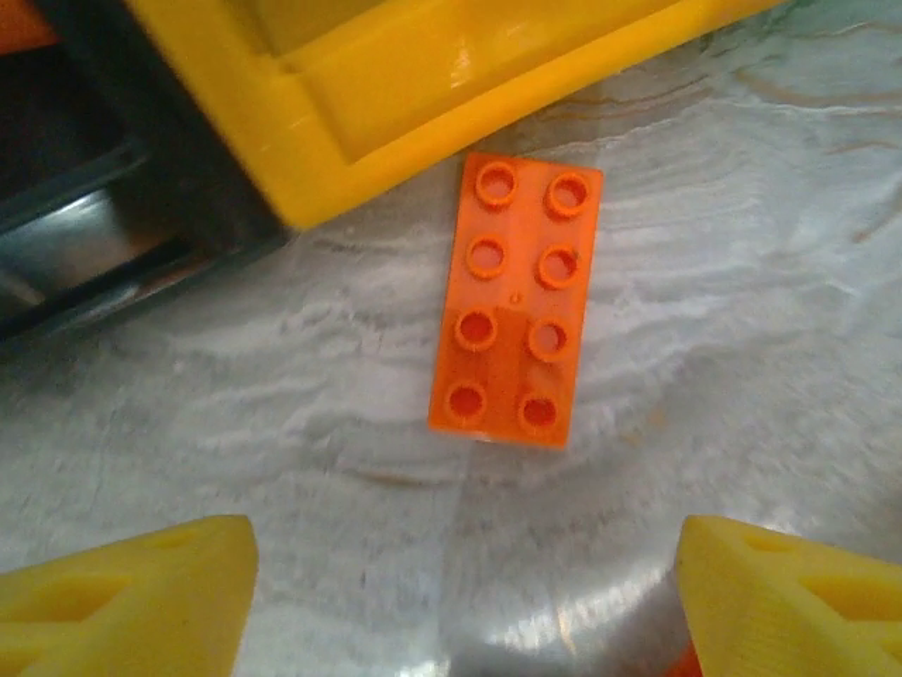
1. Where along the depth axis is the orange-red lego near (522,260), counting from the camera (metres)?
0.124 m
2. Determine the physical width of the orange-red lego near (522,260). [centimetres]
3.1 cm
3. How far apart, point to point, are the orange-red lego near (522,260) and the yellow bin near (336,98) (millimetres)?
53 mm
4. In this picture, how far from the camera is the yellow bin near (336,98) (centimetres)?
9.1 cm
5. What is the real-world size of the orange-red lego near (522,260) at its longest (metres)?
0.063 m
